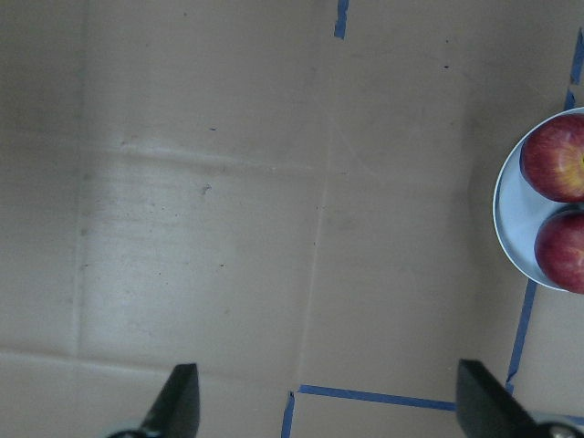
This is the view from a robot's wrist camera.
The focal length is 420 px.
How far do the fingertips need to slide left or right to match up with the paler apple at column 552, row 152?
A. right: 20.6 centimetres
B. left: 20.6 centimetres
A. right: 20.6 centimetres
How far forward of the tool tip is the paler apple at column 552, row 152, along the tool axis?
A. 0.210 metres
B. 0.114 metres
A. 0.210 metres
